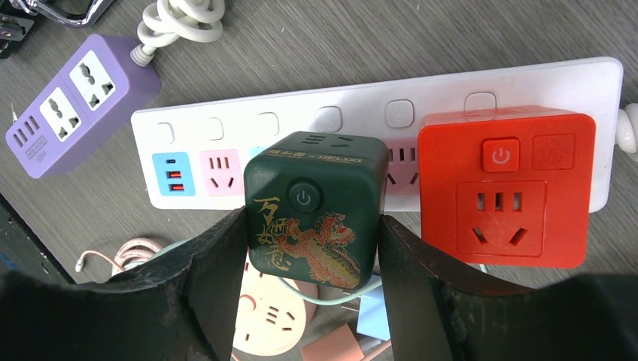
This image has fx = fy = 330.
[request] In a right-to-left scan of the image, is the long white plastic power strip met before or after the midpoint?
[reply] After.
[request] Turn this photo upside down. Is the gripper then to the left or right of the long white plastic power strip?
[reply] Left.
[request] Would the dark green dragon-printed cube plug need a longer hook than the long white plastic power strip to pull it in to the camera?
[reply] No.
